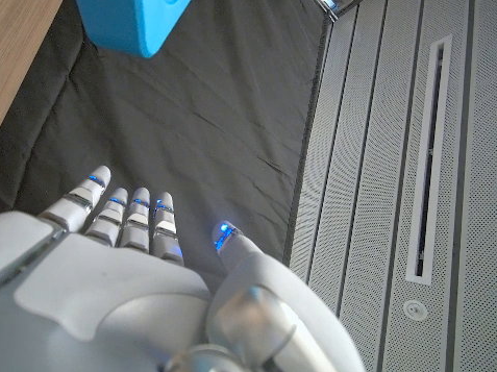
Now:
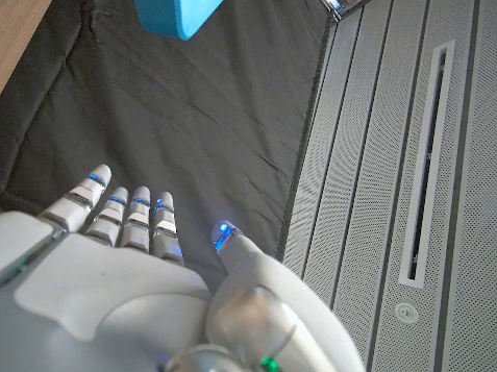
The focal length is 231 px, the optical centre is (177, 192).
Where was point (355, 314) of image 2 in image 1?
[363, 313]
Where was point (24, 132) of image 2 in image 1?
[30, 149]
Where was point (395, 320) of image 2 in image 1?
[404, 318]
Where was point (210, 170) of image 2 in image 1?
[215, 176]
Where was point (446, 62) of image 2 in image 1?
[444, 57]
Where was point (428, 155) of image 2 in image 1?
[430, 153]
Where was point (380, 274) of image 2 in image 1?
[387, 272]
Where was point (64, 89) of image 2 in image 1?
[68, 103]
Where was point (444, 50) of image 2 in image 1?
[441, 45]
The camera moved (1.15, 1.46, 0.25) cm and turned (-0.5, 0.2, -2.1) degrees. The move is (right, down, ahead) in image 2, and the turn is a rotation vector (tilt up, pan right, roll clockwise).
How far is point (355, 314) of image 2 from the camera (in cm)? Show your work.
In image 1: (363, 313)
Lens distortion: small, but non-square pixels can throw off triangulation
Depth by eye ≈ 113.0 cm
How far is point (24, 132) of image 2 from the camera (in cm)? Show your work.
In image 1: (30, 149)
Lens distortion: small, but non-square pixels can throw off triangulation
Depth by eye ≈ 44.8 cm
